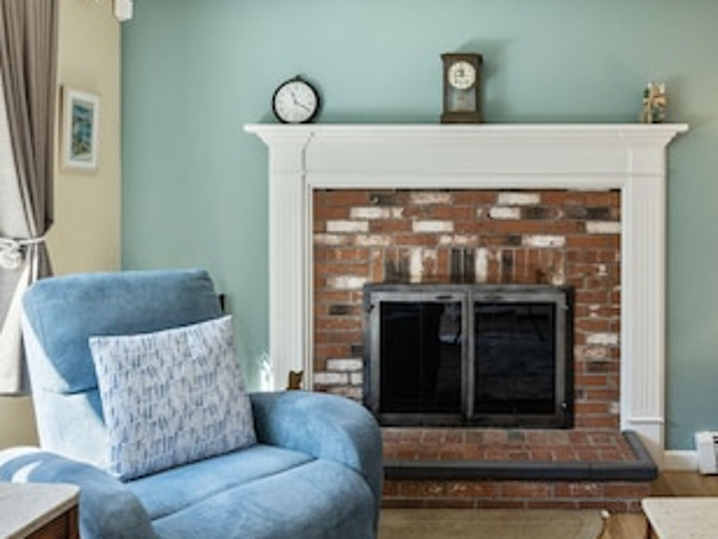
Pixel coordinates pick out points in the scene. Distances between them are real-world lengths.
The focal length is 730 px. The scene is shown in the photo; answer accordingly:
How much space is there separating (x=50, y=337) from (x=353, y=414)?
91 centimetres

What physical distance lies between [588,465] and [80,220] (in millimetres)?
2414

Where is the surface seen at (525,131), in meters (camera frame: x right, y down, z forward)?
(0.76, -0.63, 3.22)

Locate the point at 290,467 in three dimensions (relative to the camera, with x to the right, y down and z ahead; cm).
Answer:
(-18, 58, 228)

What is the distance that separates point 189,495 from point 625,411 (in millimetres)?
2080

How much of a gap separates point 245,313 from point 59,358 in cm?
136

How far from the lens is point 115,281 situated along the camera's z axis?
8.24 ft

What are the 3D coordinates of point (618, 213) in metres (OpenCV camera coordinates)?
(1.23, -0.26, 3.28)

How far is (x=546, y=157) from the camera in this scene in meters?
3.26

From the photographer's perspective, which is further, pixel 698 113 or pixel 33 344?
pixel 698 113

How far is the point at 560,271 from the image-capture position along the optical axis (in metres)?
3.37

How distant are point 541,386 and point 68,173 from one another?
7.50 ft

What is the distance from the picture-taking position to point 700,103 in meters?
3.14

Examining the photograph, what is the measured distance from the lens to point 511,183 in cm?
332

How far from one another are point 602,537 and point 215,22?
9.27 ft

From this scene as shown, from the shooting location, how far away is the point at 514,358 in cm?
345

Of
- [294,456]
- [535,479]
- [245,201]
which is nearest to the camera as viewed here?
[294,456]

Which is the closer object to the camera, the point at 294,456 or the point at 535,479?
the point at 294,456

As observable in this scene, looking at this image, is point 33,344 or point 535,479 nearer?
point 33,344

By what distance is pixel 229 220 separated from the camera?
12.0 ft

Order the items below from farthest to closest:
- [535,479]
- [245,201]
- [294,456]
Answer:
[245,201] > [535,479] > [294,456]

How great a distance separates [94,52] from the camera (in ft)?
11.3

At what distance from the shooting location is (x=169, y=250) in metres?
3.71
